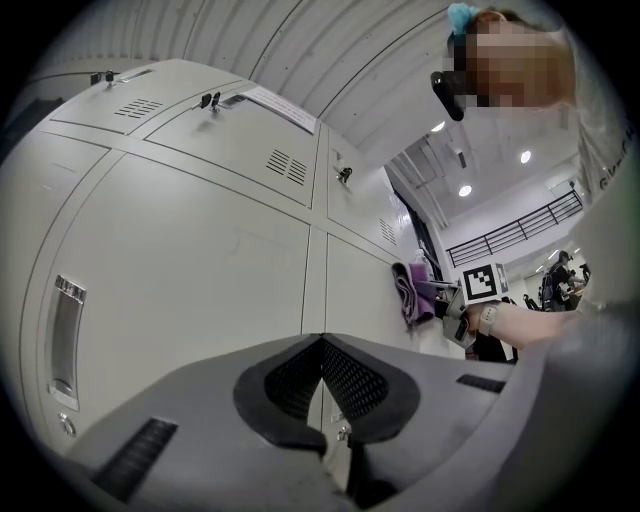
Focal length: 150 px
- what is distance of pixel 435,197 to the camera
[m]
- Roughly 4.307 m.
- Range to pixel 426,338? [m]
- Roughly 0.322 m.
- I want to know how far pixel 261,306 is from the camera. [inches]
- Roughly 5.3 in.
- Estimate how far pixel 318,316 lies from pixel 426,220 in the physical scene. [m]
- Roughly 6.503 m.
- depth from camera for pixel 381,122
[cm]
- Roughly 112.8 cm.
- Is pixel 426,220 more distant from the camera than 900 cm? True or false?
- False.
